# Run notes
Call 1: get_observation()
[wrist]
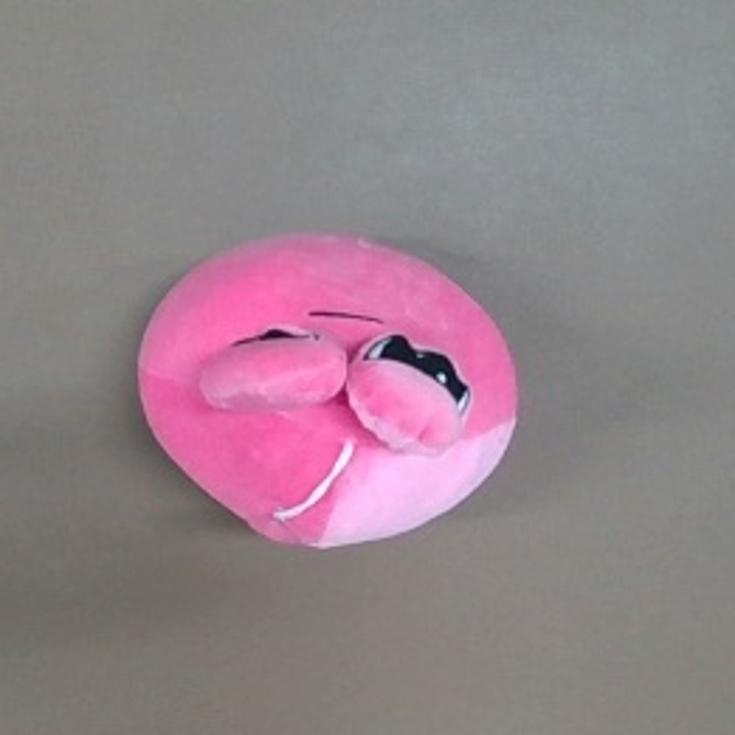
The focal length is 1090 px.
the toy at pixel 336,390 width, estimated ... 169 mm
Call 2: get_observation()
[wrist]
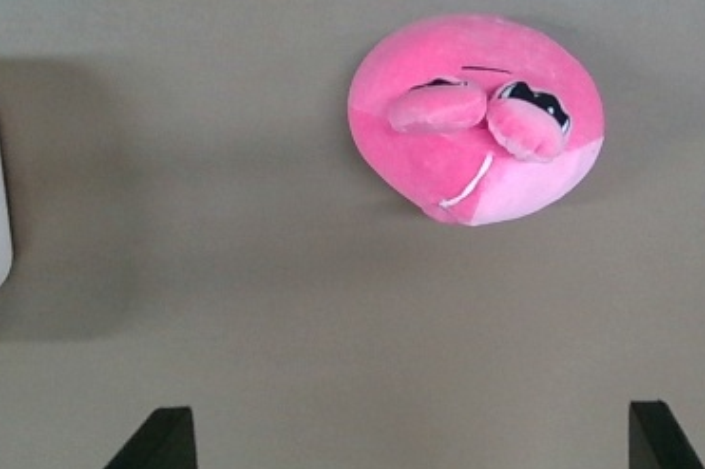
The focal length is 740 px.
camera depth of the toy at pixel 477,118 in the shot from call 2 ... 450 mm
